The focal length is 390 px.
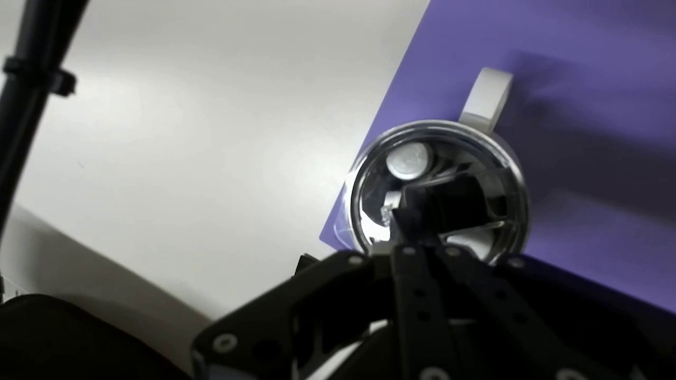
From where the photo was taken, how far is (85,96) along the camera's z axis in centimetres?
41.1

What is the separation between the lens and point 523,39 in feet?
0.799

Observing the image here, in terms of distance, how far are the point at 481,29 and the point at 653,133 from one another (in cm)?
11.8

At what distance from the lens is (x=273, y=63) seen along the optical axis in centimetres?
31.7

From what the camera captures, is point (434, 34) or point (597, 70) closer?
point (597, 70)

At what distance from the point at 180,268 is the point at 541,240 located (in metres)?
0.330

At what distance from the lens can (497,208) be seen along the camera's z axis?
168mm

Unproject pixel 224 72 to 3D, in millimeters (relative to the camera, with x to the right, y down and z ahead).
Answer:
(-100, -104, 337)

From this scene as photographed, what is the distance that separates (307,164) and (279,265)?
9.6 cm

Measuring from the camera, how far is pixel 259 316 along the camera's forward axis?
9.5cm

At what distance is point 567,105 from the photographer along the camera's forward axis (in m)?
0.240

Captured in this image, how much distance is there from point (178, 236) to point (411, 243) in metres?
0.317

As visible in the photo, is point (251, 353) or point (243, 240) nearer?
point (251, 353)

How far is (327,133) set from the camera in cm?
30.8

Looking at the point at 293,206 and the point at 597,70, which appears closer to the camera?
the point at 597,70

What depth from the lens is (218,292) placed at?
0.380 metres

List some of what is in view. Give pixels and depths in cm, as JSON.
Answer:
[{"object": "pale round knob", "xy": [409, 161], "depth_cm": 18.5}, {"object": "lid", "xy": [448, 138], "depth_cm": 17.6}]

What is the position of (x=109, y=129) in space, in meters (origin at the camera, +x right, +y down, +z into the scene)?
(-0.241, -0.065, 0.405)
